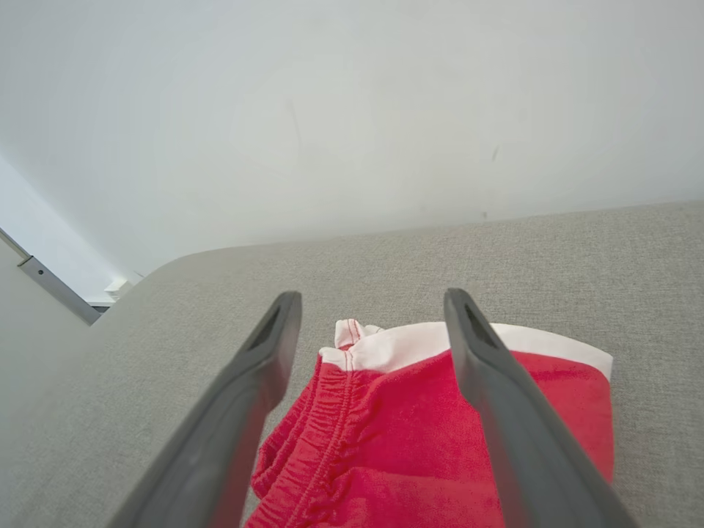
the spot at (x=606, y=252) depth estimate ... 245mm.
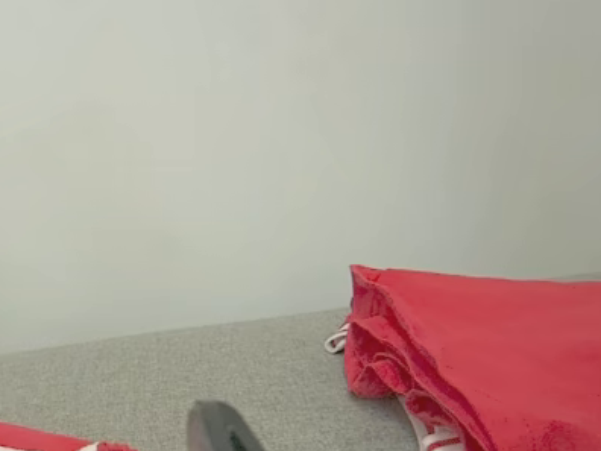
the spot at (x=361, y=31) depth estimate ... 604mm.
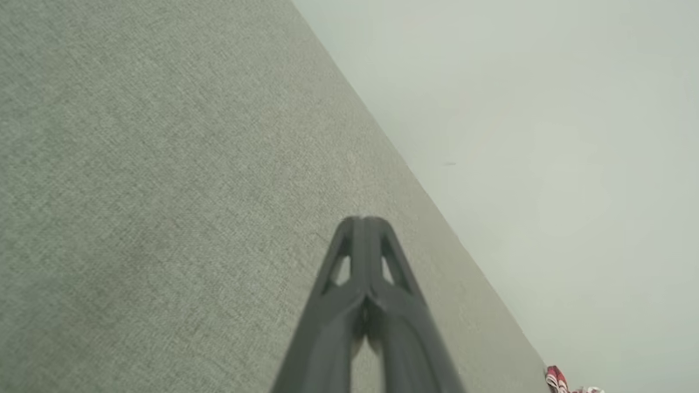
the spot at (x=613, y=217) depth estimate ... 709mm.
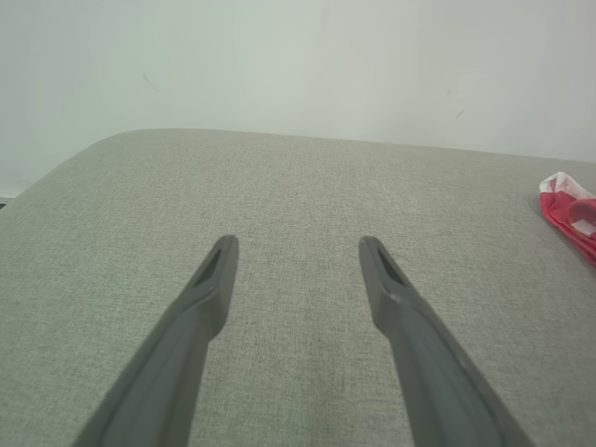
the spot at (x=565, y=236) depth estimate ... 253mm.
